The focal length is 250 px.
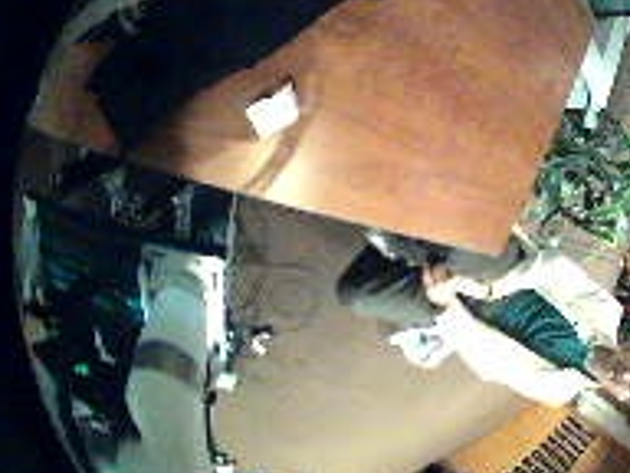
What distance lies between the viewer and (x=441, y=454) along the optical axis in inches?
111.17

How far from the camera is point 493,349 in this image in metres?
0.575

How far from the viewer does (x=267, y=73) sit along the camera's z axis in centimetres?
25.0

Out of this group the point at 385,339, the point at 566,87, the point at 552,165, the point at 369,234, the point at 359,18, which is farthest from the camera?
the point at 385,339

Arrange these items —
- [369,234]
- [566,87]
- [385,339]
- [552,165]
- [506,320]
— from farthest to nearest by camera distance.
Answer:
[385,339]
[369,234]
[506,320]
[552,165]
[566,87]

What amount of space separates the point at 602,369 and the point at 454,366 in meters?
1.711

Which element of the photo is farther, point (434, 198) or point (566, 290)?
point (566, 290)

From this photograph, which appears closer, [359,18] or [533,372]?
[359,18]

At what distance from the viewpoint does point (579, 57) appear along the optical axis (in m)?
0.219

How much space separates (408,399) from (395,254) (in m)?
1.601

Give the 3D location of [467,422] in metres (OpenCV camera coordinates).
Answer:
(1.739, 2.683, 2.495)

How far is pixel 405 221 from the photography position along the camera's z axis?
1.098 feet

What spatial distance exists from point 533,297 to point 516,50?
72.8 cm

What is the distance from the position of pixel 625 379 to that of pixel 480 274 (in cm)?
54.3

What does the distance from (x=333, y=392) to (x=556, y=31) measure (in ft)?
6.584

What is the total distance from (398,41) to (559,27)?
349 millimetres

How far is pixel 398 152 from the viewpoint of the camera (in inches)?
11.61

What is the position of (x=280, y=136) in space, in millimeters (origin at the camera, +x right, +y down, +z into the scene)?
(-43, -105, 277)

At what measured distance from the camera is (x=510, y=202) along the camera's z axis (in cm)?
34.2

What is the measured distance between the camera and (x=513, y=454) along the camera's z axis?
96.86 inches

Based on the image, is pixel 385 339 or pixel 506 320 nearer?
pixel 506 320

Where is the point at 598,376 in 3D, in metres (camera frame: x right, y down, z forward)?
(0.761, 0.469, 0.327)

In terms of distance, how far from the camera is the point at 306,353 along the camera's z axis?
1397 millimetres
